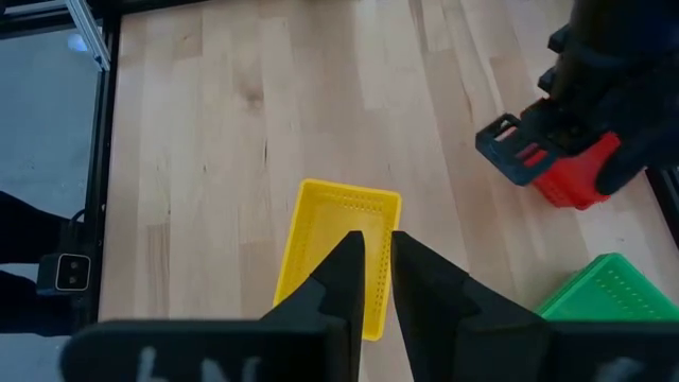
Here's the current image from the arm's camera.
Q: how far forward along the gripper's pointing direction is the red basket at pixel <564, 184> relative to the finger tips
In cm, please. Round it. Return JSON.
A: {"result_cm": 27}
Q: Camera-to-green basket at pixel <609, 293> range? In cm, please. Round it. Return JSON.
A: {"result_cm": 38}
Q: How much left-right adjustment before the fingers are lined up with the red basket at pixel <564, 184>? In cm, please. Round it. Return JSON. Count right as positive.
A: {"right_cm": 24}
Q: how far left-right is the green basket at pixel <609, 293> relative to the hand
In cm, please. Round it. Return JSON. Count right as positive.
A: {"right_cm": 29}
